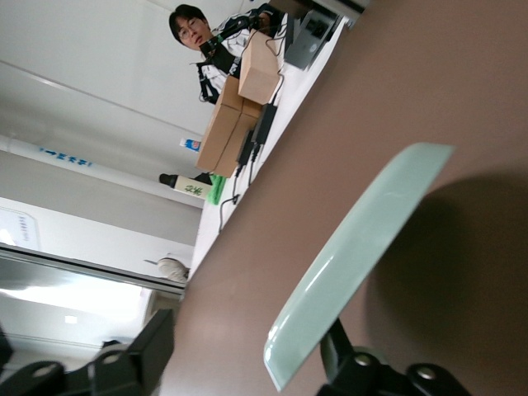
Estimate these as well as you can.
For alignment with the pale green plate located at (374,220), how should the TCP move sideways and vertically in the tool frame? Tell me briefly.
6.4 centimeters right and 5.3 centimeters up, roughly.

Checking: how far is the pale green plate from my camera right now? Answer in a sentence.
I'd estimate 15.7 centimeters.

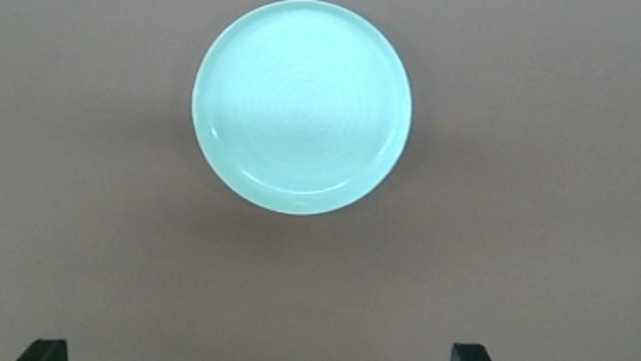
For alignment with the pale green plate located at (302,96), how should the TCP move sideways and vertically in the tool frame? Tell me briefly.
1.0 centimeters right and 4.1 centimeters up, roughly.

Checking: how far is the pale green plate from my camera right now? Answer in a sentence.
I'd estimate 56.2 centimeters.

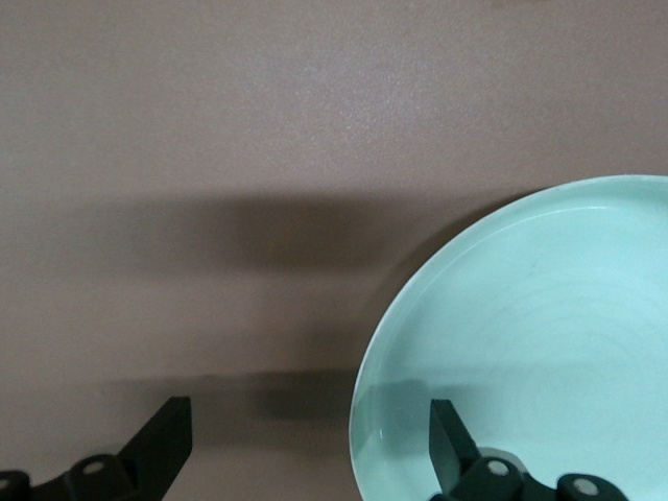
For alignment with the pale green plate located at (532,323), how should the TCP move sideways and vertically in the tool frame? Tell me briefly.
8.7 centimeters right and 3.6 centimeters up, roughly.

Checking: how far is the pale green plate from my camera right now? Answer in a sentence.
I'd estimate 15.8 centimeters.

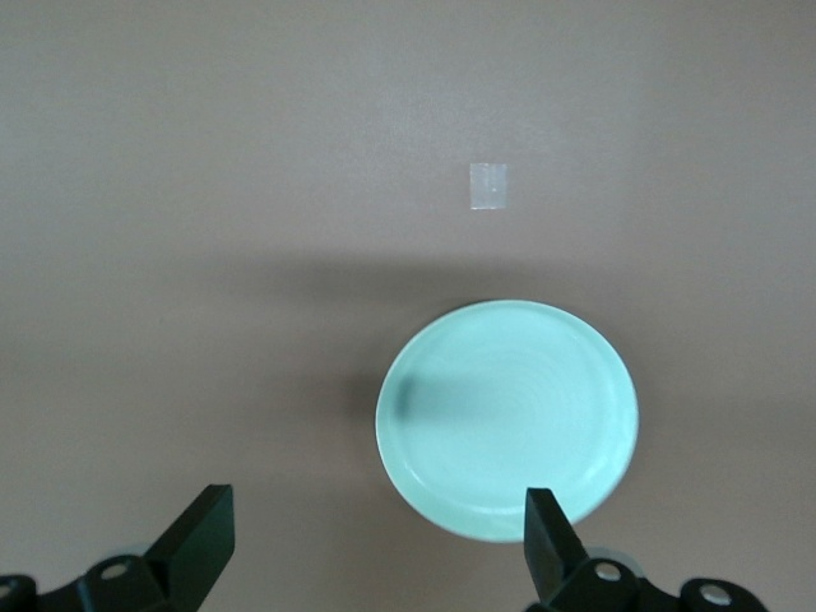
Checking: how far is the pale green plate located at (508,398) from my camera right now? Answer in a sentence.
I'd estimate 36.4 centimeters.

